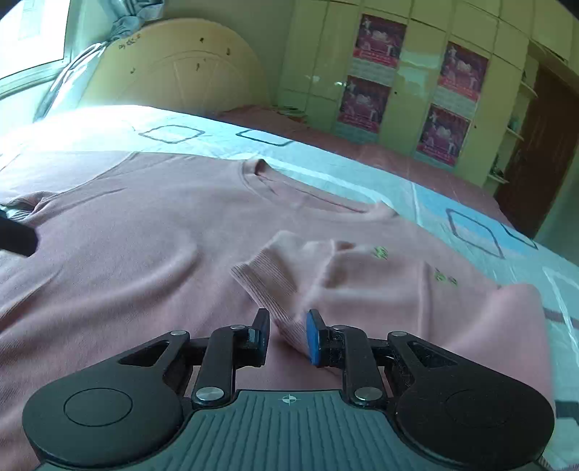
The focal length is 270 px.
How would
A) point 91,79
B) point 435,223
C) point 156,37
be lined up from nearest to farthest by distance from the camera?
point 435,223 → point 91,79 → point 156,37

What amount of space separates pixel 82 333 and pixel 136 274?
0.056 metres

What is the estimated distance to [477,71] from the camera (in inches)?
58.60

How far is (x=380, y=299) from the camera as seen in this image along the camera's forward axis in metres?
0.170

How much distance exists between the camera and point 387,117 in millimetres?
2063

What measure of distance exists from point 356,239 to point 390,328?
94mm

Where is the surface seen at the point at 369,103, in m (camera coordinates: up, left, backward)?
(1.304, -0.704, -2.055)

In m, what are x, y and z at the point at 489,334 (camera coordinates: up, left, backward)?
(-0.064, -0.155, -0.161)

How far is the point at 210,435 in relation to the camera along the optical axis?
4.3cm

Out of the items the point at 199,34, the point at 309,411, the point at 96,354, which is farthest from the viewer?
the point at 199,34

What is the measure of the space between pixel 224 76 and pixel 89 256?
172.7cm

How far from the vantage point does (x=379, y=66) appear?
183.6 centimetres

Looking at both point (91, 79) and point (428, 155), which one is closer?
point (91, 79)

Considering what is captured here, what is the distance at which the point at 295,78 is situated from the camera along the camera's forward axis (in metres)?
2.159

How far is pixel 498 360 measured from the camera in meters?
0.134

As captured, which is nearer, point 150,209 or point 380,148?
point 150,209

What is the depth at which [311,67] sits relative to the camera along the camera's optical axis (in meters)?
2.052

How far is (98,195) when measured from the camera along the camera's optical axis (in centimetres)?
22.0

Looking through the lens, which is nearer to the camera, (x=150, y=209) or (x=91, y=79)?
(x=150, y=209)

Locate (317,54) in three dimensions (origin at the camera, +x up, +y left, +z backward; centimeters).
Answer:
(176.8, -25.6, -196.0)

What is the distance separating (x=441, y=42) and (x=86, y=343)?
2649mm

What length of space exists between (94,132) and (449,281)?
60.9 cm

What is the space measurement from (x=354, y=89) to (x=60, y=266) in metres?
2.490
